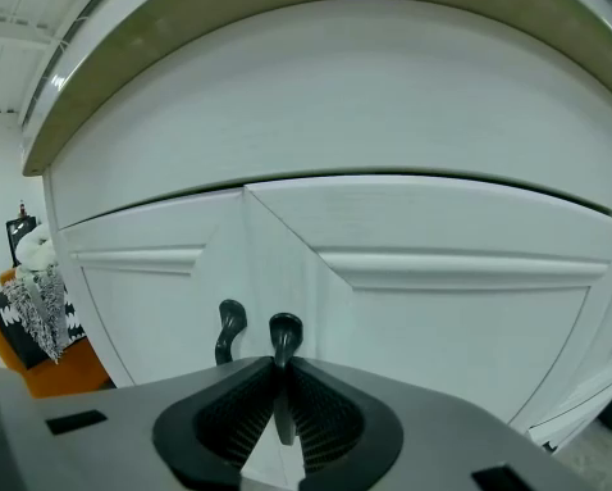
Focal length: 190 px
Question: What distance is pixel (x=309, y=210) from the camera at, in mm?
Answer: Approximately 86 millimetres.

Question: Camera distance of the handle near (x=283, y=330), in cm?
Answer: Approximately 10.8 centimetres.

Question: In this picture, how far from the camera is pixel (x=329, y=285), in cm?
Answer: 9.3 centimetres, roughly.

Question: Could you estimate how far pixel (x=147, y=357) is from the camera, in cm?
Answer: 15.1 centimetres, roughly.

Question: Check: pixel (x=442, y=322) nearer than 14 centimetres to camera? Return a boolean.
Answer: True

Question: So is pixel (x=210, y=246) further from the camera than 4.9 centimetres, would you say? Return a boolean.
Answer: True

